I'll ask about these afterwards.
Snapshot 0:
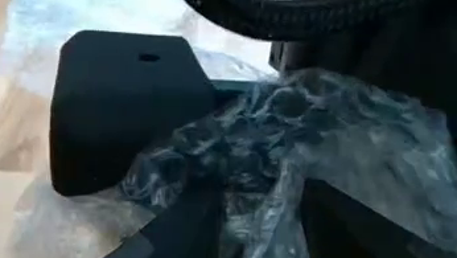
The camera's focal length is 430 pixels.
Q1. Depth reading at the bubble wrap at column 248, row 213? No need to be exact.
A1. 11 centimetres

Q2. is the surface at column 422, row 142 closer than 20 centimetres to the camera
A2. yes

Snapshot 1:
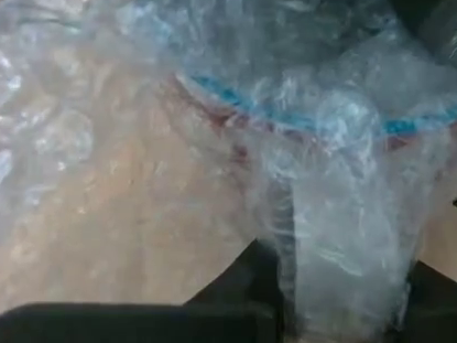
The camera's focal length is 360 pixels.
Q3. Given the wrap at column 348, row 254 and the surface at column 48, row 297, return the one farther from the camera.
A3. the surface at column 48, row 297

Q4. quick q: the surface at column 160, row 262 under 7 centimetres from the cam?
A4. no

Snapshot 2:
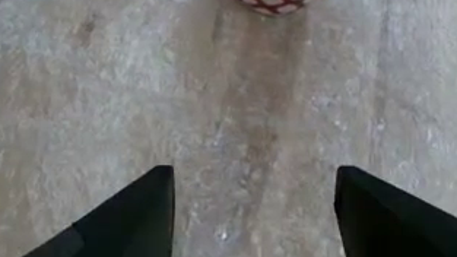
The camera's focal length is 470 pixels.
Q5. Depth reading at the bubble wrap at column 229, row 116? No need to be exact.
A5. 25 centimetres

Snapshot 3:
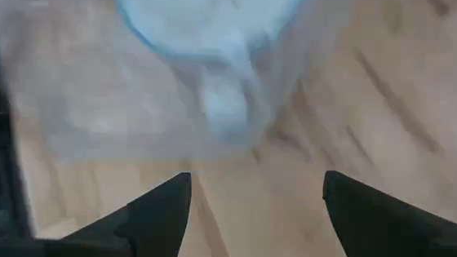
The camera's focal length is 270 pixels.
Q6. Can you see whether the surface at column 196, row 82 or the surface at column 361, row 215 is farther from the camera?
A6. the surface at column 196, row 82

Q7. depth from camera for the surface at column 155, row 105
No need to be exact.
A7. 21 centimetres

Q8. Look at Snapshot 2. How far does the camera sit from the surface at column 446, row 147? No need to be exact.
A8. 27 centimetres

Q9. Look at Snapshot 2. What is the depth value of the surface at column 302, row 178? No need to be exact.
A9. 24 centimetres

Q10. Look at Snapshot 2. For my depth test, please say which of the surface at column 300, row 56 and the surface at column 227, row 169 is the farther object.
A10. the surface at column 300, row 56

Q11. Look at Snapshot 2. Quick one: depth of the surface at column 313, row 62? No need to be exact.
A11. 28 centimetres

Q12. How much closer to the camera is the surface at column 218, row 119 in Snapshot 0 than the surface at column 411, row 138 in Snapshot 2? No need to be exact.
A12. 15 centimetres

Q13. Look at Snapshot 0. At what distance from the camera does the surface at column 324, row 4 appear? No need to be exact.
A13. 10 centimetres

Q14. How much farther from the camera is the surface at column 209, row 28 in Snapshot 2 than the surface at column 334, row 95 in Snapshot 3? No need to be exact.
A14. 8 centimetres

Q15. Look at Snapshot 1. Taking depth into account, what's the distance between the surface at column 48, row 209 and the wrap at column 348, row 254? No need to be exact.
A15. 14 centimetres

